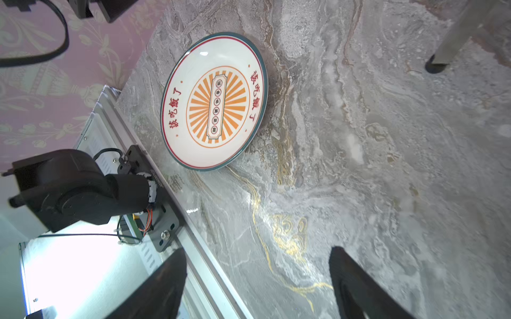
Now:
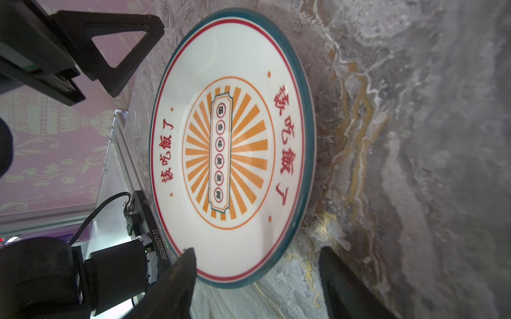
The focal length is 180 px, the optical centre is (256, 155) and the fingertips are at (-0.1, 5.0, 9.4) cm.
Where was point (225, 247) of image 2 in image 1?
[218, 154]
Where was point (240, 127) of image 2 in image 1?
[231, 91]
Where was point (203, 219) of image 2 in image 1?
[201, 146]
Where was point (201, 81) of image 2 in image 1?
[205, 67]
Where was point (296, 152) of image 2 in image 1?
[260, 97]
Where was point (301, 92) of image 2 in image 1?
[263, 72]
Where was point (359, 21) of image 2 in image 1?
[286, 50]
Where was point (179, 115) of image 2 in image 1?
[186, 86]
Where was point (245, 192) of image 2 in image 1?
[232, 124]
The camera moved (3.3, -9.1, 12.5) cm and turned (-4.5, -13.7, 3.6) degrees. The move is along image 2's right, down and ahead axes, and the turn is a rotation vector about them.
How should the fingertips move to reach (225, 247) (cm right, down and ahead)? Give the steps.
In image 1: (218, 154)
Lens distortion: small
With the camera's turn undone = (218, 154) rotated by (4.5, 13.7, -3.6) degrees = (261, 141)
Parallax in y = 141 - 247 = -106 px
Pixels from centre = 141 - 155 = -14 px
Depth = (focal length * move down - pixels from centre * move ahead) / parallax = (180 * (-9.1) - (-14) * 12.5) / (-106) = (-1638 - (-175)) / (-106) = -1463 / (-106) = 13.8 cm
Right of the camera: about -2.4 cm
Down from the camera: about 6.7 cm
Offset = (right, down, depth) - fingertips = (-2.4, 6.7, 13.8) - (-0.1, 5.0, 9.4) = (-2.3, 1.7, 4.4) cm
Would the fingertips close on that exact spot? no
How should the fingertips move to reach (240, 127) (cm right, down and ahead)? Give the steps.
In image 1: (231, 91)
Lens distortion: small, but non-square pixels can throw off triangulation
Depth by eye: about 14.7 cm
Right of the camera = (x - centre x) * depth / focal length = (240 - 256) * 14.7 / 180 = -1.3 cm
Down from the camera = (y - centre y) * depth / focal length = (127 - 155) * 14.7 / 180 = -2.3 cm
Offset = (right, down, depth) - fingertips = (-1.3, -2.3, 14.7) - (-0.1, 5.0, 9.4) = (-1.2, -7.3, 5.3) cm
Would the fingertips close on that exact spot? no
